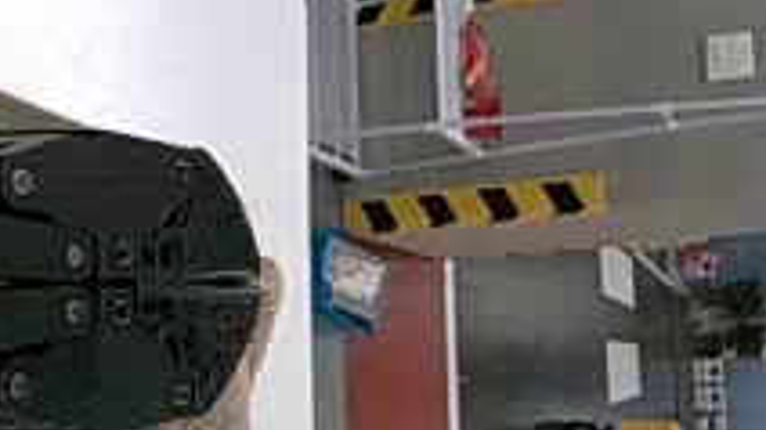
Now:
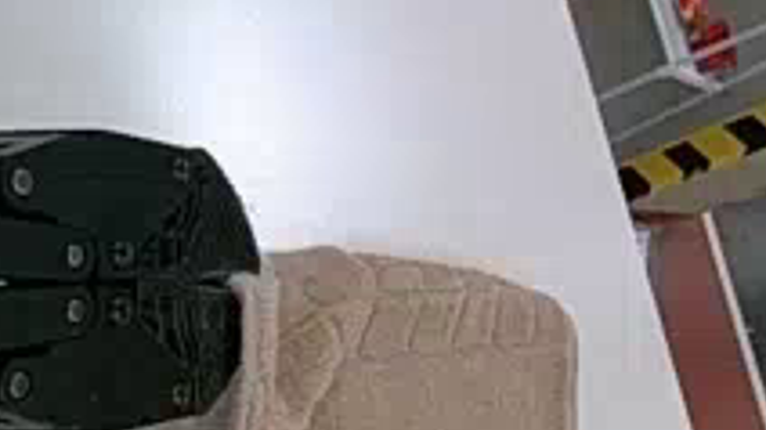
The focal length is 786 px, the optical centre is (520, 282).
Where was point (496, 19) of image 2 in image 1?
[223, 90]
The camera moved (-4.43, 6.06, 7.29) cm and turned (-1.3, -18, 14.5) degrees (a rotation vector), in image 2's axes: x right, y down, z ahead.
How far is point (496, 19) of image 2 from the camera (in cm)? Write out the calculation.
In image 1: (223, 90)
Lens distortion: small
With the camera's turn undone = (223, 90) rotated by (1.3, 18, -14.5) degrees = (442, 131)
Shift in y = 131 - 19 = 112 px
Pixels from centre = 131 - 282 = -151 px
Depth = (focal length * move down - pixels from centre * move ahead) / shift = (786 * 6.06 - (-151) * 7.29) / 112 = (4763.16 - (-1100.79)) / 112 = 5863.95 / 112 = 52.4 cm
